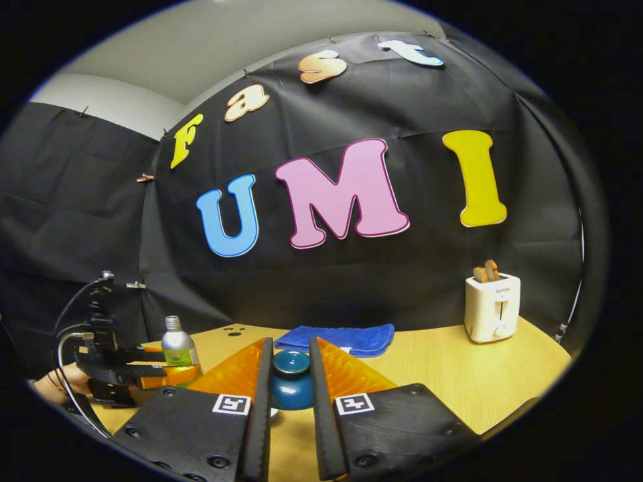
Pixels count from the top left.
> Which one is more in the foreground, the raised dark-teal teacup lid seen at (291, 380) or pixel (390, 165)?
raised dark-teal teacup lid seen at (291, 380)
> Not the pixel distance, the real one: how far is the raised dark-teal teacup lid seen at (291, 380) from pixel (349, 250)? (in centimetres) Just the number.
54
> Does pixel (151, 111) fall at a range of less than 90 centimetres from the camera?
Nope
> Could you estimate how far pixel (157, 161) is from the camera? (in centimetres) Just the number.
116
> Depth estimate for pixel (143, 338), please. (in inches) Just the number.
29
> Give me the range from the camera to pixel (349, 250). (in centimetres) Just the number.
62
